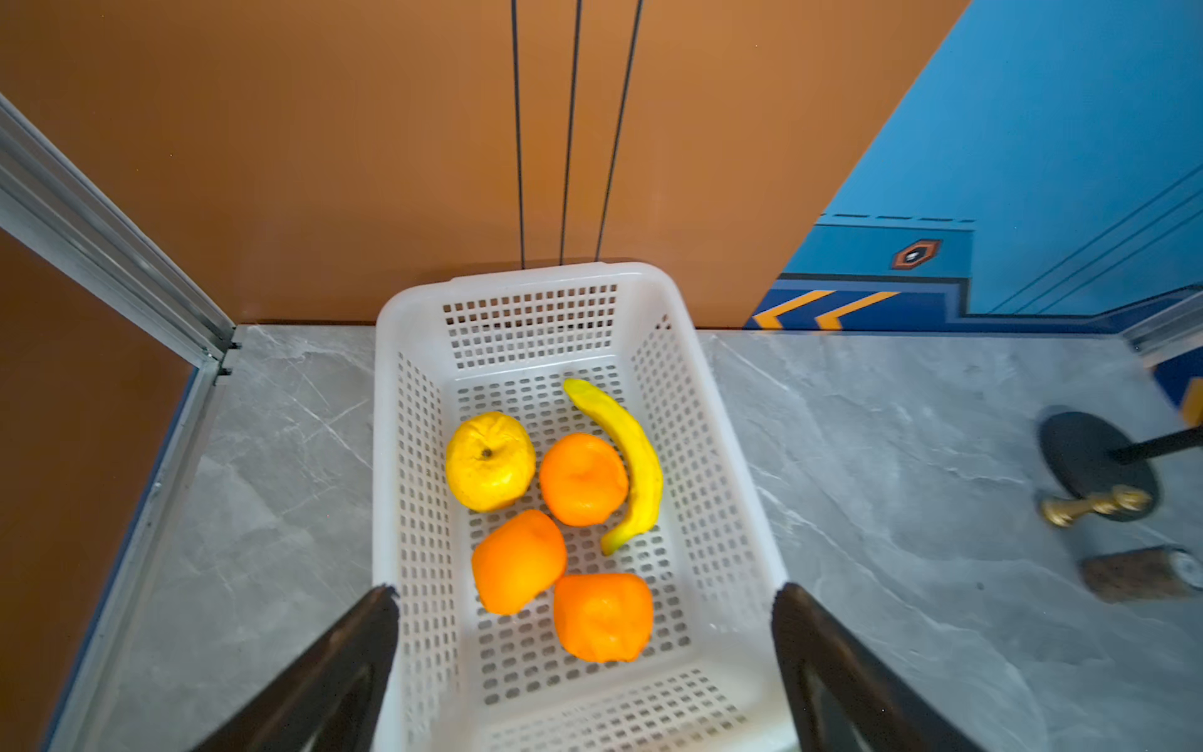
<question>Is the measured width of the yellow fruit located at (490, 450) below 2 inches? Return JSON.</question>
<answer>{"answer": false}</answer>
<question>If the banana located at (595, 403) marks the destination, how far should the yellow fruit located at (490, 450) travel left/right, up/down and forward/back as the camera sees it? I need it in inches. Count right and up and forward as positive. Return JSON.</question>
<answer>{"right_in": 3.4, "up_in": 1.2, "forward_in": 2.7}</answer>
